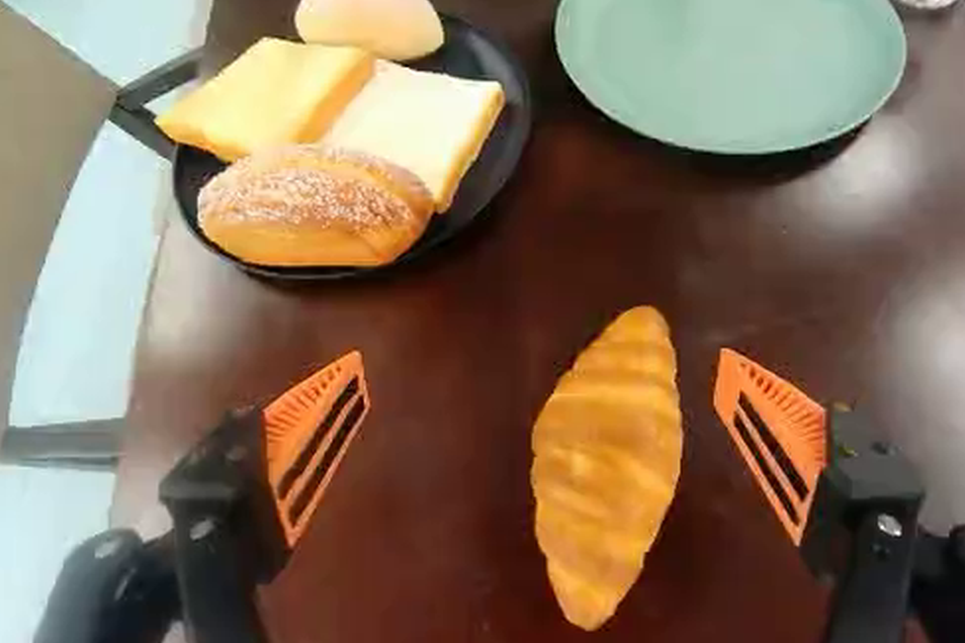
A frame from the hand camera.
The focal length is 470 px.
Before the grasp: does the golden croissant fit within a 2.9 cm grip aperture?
Nope.
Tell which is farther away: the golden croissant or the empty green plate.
The empty green plate sits farther back.
